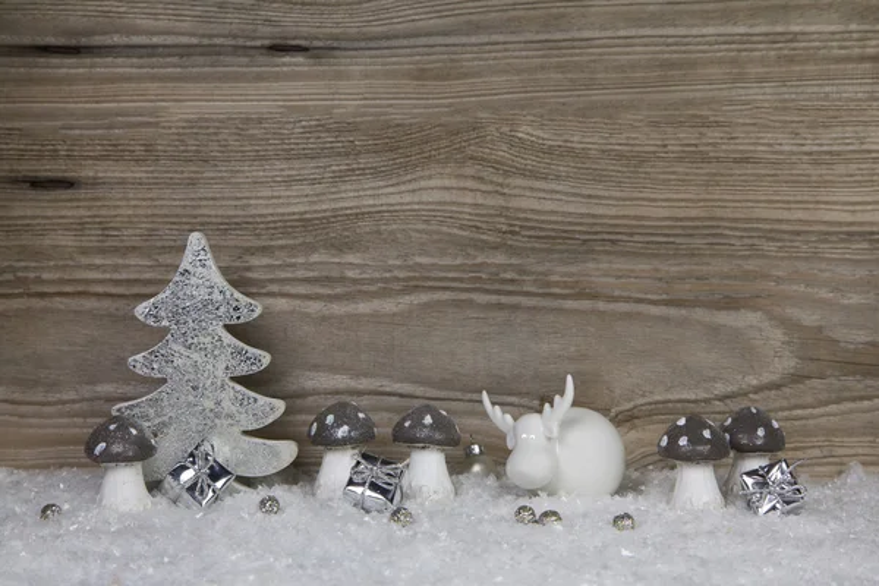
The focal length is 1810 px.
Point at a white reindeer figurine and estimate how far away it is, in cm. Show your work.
Location: (561, 447)
Endpoints: (485, 410), (624, 469)
Size in the image = √((624 - 485)² + (469 - 410)²) = 151 px
Real size ≈ 8.9 cm
Depth = focal length · real size / size in the image = 1810 · 8.9 / 151 = 106.7 cm
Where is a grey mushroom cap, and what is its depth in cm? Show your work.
Location: (693, 441)
Endpoints: (659, 440), (728, 443)
Size in the image = √((728 - 659)² + (443 - 440)²) = 69 px
Real size ≈ 4.0 cm
Depth = focal length · real size / size in the image = 1810 · 4.0 / 69 = 104.9 cm
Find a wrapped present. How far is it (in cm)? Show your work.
Location: (197, 478)
Endpoints: (167, 497), (220, 463)
Size in the image = √((220 - 167)² + (497 - 463)²) = 63 px
Real size ≈ 3.7 cm
Depth = focal length · real size / size in the image = 1810 · 3.7 / 63 = 106.3 cm
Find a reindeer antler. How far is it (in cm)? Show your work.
Location: (558, 409)
Endpoints: (547, 435), (572, 378)
Size in the image = √((572 - 547)² + (435 - 378)²) = 62 px
Real size ≈ 3.7 cm
Depth = focal length · real size / size in the image = 1810 · 3.7 / 62 = 108.0 cm
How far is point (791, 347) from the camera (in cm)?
114.9
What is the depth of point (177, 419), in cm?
111.8
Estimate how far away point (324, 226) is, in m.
1.18
